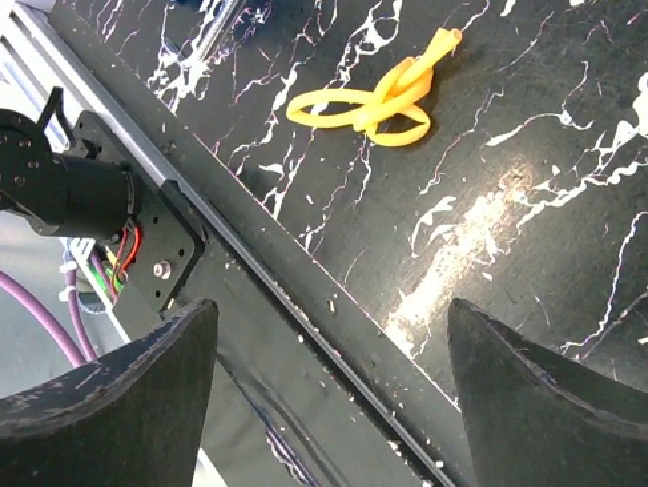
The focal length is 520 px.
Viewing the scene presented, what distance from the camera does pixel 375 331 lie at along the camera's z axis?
1.008 feet

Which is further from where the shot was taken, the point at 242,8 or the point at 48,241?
the point at 48,241

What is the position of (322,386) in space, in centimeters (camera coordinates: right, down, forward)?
(-0.1, 8.8, 32.1)

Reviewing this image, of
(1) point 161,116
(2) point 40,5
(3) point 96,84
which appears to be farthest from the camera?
(2) point 40,5

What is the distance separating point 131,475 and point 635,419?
7.7 centimetres

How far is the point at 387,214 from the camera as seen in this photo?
30.2 centimetres

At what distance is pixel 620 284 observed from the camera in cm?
23.1

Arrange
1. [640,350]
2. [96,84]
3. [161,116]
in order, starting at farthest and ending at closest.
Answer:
1. [96,84]
2. [161,116]
3. [640,350]

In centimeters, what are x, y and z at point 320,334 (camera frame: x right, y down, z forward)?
(-0.2, 5.8, 33.4)

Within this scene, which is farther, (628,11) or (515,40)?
(515,40)

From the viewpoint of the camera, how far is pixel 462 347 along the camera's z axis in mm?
130

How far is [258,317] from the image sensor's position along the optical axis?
1.156 ft

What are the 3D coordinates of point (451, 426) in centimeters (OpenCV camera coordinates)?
(6.9, 9.9, 27.8)

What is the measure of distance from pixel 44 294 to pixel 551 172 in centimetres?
46.9

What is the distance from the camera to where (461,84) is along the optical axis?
280 millimetres

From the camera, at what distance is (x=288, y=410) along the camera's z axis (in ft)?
1.095

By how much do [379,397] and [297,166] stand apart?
154mm

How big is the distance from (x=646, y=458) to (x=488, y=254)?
0.220 metres

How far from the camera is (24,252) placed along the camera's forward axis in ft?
1.767

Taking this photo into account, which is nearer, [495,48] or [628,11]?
[628,11]

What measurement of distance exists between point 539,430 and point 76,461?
68mm

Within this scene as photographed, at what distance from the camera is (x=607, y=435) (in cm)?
6.1

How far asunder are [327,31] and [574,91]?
0.159 m
